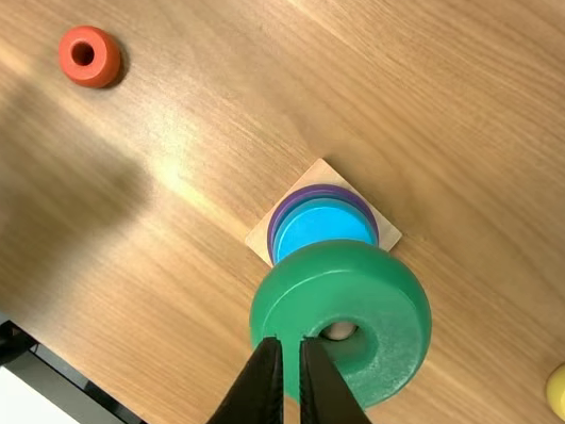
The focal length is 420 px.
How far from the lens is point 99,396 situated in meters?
0.390

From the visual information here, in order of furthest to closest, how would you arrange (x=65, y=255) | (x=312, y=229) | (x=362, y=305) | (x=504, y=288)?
(x=65, y=255) > (x=504, y=288) > (x=312, y=229) > (x=362, y=305)

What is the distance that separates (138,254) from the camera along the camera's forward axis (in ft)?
1.093

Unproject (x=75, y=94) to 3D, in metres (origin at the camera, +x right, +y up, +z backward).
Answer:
(-0.161, 0.092, -0.322)

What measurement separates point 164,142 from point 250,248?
0.106 meters

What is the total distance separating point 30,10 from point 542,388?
19.66 inches

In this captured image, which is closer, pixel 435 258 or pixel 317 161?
pixel 317 161

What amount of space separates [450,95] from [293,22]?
0.128 m

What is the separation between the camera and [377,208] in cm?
31.6

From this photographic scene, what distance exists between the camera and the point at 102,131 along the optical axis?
0.324 metres

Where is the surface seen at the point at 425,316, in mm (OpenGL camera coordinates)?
(44, -32, -125)

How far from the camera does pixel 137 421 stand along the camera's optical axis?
380 mm

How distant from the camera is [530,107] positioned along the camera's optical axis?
29.9 cm

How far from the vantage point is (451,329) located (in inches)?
12.74

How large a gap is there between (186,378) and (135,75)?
24.7cm

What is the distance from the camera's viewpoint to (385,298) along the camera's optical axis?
0.121m

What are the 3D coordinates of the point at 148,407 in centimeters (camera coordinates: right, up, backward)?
(-11.3, -16.5, -34.9)

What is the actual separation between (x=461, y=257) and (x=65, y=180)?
317 mm

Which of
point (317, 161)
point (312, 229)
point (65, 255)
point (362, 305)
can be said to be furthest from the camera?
point (65, 255)

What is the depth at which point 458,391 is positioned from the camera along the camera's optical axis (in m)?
0.329

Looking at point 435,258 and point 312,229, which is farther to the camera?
point 435,258

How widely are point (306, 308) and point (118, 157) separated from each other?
253 millimetres
